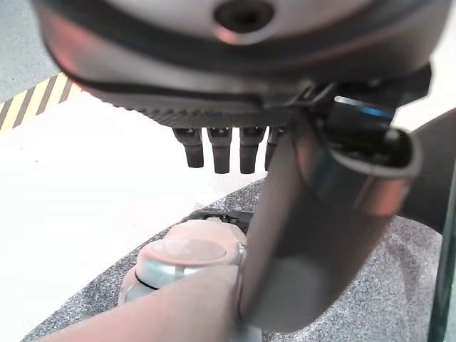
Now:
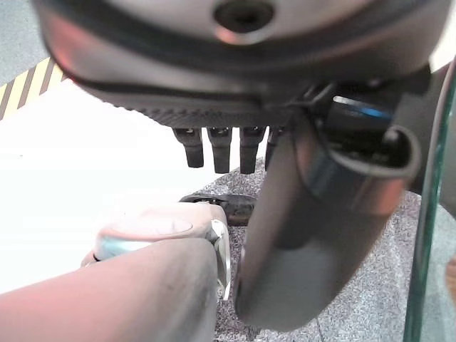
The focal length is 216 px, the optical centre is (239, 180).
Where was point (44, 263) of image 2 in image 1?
[49, 270]
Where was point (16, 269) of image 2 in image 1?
[20, 275]
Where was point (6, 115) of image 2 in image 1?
[24, 120]
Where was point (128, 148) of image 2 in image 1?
[141, 160]
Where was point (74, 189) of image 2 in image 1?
[85, 198]
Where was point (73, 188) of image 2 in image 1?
[84, 196]
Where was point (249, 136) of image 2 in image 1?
on the gripper
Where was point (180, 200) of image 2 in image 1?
[189, 215]
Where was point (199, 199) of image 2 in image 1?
[208, 215]
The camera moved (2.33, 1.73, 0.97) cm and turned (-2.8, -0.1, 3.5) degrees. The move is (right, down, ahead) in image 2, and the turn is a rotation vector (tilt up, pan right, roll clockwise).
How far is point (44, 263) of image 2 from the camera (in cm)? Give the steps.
In image 1: (49, 270)
Lens distortion: small
With the camera's turn undone = (49, 270) rotated by (2.8, 0.1, -3.5) degrees = (59, 269)
Disparity in x = 59 − 44 = 15 px
Pixels from centre = 59 − 239 = -180 px
Depth = (focal length × move right − pixels from centre × move ahead) / disparity = (216 × 2.33 − (-180) × 0.97) / 15 = (503.28 − (-174.6)) / 15 = 677.88 / 15 = 45.2 cm
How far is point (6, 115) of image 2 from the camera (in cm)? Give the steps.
In image 1: (24, 120)
Lens distortion: too large to triangulate
Depth by eye ≈ 49.0 cm
